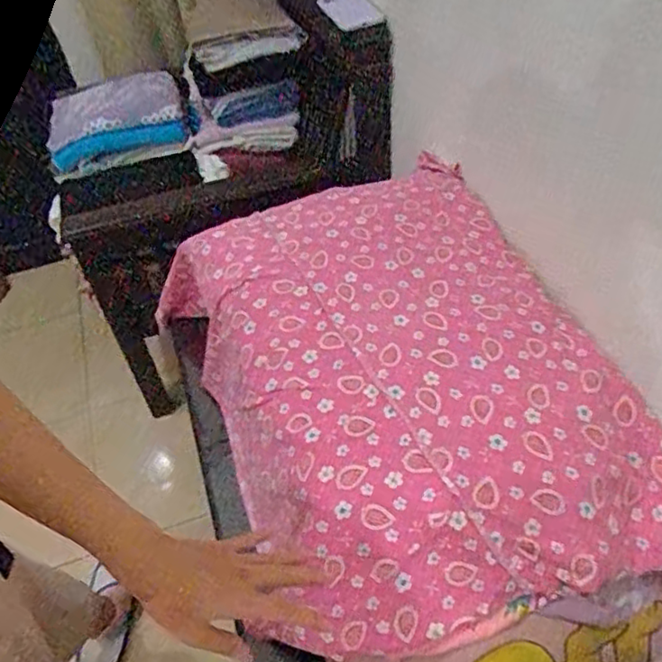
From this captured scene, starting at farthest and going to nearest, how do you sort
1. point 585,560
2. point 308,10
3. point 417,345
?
point 308,10 → point 417,345 → point 585,560

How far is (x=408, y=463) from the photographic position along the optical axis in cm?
65.4

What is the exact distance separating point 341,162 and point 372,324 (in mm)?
824

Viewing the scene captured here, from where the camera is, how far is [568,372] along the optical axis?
2.327ft

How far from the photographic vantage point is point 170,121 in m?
1.511

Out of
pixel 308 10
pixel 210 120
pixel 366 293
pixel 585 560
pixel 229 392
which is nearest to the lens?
pixel 585 560

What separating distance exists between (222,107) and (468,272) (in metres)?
0.954

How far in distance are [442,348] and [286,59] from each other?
1.022 metres

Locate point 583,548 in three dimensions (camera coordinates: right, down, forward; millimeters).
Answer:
(252, 218, 627)

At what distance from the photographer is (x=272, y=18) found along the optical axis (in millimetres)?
1455

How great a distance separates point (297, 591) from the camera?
693 millimetres

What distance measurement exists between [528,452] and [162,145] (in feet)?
3.890

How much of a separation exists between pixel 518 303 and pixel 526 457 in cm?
22.3

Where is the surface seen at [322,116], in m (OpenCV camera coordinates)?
(-0.020, -0.500, 1.462)

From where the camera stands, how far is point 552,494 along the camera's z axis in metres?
0.628

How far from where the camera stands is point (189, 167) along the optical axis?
147.2cm

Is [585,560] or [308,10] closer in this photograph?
[585,560]

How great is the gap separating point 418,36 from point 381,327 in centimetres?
61.2

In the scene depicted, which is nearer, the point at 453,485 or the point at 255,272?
the point at 453,485

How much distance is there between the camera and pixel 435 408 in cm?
68.1

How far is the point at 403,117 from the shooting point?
1.233m

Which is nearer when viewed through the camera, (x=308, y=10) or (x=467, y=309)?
(x=467, y=309)

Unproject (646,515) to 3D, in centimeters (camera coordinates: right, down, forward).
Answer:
(32.9, 19.2, 65.4)
